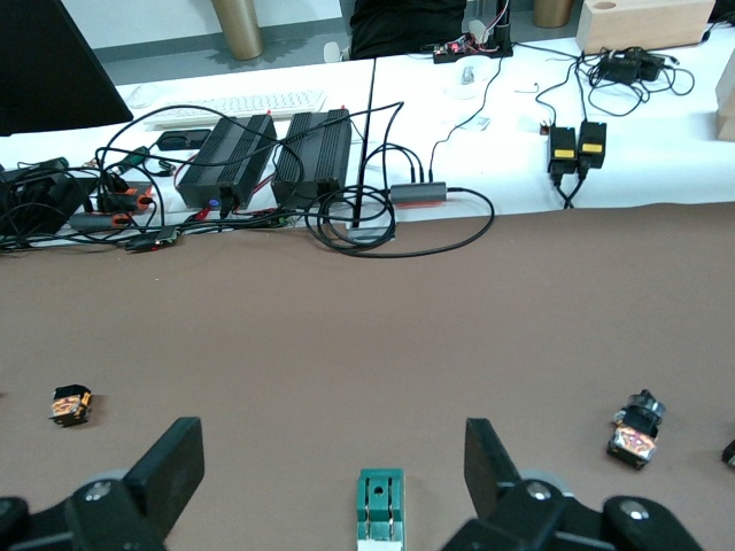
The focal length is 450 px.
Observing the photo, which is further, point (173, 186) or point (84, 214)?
point (173, 186)

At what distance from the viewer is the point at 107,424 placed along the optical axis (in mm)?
553

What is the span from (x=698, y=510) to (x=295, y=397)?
42.6 centimetres

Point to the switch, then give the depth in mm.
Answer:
(380,510), 404 mm

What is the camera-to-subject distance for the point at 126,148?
1.02 metres

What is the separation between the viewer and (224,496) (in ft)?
1.56

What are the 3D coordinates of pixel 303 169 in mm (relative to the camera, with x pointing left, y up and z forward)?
(118, 197, 784)

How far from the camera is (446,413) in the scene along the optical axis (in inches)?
20.01

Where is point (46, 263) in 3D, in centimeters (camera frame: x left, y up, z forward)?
(57.7, 3.1, 78.5)

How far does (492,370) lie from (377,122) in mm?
651

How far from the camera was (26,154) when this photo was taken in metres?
1.07

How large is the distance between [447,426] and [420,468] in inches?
2.20

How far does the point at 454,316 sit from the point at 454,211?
0.708 ft

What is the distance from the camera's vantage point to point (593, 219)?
68.3cm

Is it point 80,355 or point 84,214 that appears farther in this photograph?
point 84,214

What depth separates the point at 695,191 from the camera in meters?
0.71

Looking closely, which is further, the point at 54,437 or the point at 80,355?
the point at 80,355

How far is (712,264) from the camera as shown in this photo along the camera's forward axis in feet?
1.97
